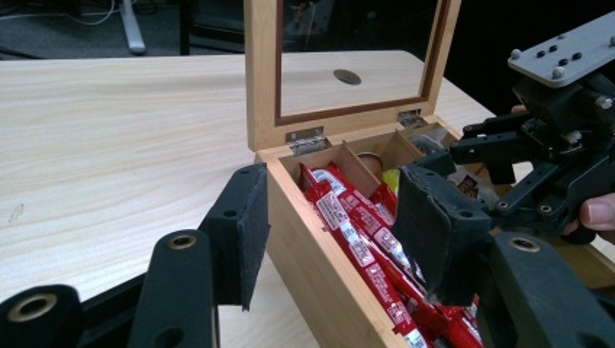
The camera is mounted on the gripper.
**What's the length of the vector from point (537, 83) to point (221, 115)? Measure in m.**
They're about 0.304 m apart.

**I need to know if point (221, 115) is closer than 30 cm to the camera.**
no

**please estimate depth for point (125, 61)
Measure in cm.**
It's roughly 39.6 cm from the lens.

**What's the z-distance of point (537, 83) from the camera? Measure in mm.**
Close to 203 mm.

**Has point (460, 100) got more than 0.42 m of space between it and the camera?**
yes

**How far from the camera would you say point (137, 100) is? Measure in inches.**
13.8 in.

